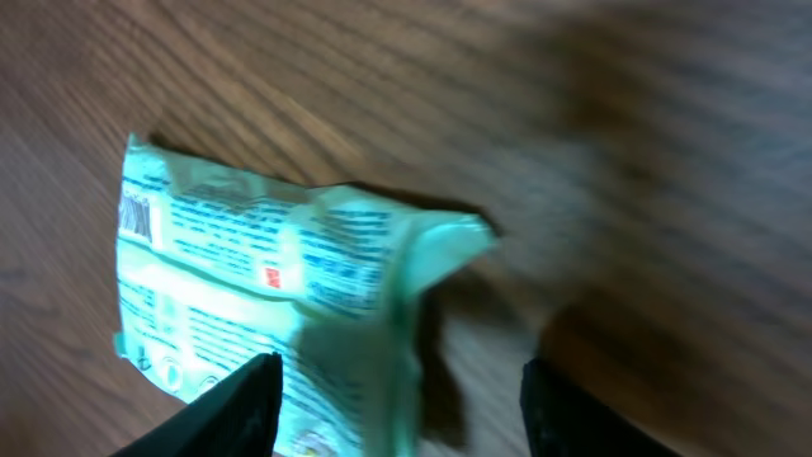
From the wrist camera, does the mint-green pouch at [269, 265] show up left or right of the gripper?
left
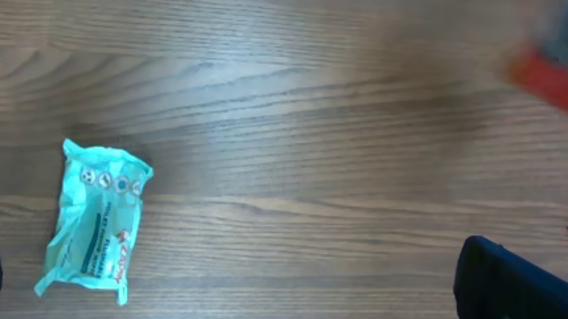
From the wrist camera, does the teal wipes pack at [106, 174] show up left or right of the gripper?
left
